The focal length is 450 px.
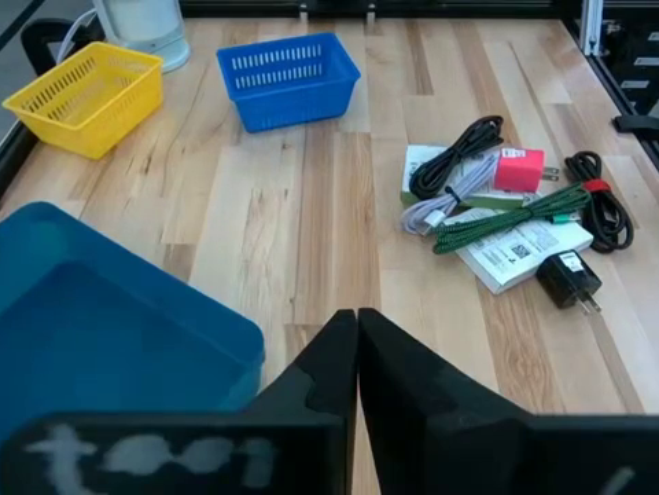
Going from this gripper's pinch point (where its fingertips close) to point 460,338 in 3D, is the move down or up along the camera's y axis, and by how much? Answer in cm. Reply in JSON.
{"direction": "down", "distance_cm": 5.6}

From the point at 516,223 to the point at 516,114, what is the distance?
0.214 metres

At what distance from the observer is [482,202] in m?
0.436

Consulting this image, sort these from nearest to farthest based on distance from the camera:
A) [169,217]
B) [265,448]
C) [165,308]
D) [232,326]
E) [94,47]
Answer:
[265,448], [232,326], [165,308], [169,217], [94,47]

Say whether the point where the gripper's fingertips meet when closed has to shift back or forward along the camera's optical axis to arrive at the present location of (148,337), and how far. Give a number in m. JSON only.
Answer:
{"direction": "forward", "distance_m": 0.258}

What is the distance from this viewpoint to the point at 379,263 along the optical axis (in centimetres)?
41.8

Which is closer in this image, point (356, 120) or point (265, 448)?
point (265, 448)

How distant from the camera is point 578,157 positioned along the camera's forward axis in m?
0.483

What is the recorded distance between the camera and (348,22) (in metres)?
0.712

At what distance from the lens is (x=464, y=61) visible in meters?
0.640

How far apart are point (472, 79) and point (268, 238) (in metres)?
0.382

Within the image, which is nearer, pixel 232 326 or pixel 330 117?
pixel 232 326

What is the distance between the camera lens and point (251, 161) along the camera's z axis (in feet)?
1.656

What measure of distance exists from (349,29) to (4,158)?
50.7cm

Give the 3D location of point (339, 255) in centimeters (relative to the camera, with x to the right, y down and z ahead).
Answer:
(0.9, 0.7, 42.3)

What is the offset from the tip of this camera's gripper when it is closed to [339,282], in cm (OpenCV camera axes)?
(0.1, 1.2, 29.5)

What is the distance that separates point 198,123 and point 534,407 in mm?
470

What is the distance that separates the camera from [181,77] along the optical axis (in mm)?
611

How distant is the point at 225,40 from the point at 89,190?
0.337m

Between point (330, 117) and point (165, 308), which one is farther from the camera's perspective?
point (330, 117)

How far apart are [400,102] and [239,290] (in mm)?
335

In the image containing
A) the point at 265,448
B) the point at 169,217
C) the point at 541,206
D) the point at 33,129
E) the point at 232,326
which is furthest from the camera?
the point at 33,129

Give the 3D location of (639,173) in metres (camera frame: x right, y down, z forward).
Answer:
(0.343, -0.081, 0.497)

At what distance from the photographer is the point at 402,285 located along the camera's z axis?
40.4cm

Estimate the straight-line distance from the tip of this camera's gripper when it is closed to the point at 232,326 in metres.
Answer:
0.226

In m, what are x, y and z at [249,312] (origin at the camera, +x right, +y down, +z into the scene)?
(-0.070, 0.056, 0.384)

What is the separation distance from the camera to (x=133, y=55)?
1.779 feet
